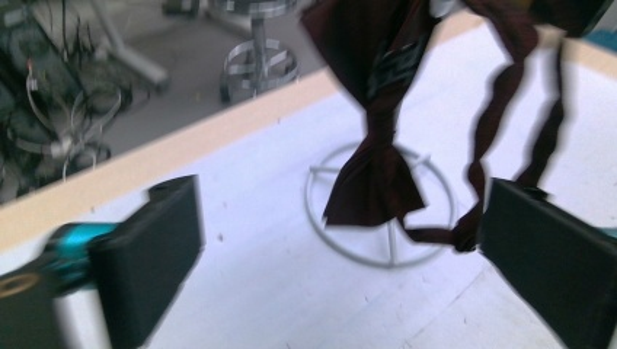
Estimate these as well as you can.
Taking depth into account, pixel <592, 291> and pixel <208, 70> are 64 inches apart.
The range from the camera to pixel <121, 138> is 48 inches.
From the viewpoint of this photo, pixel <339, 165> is 12 inches away.
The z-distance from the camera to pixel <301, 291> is 9 inches.
